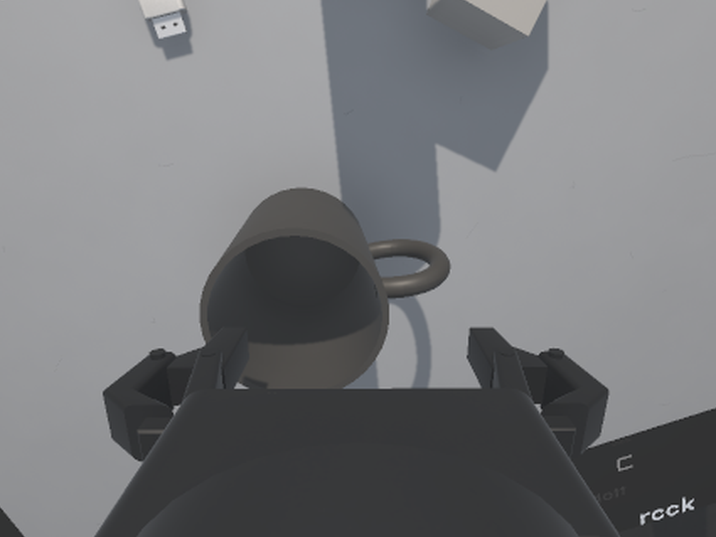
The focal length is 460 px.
Looking at point (563, 329) and point (329, 174), what sits nearer the lens is point (329, 174).
Point (144, 138) lies at roughly 25.4 cm from the camera.
The mug @ (310, 292) appears at a camera distance of 28.5 cm.
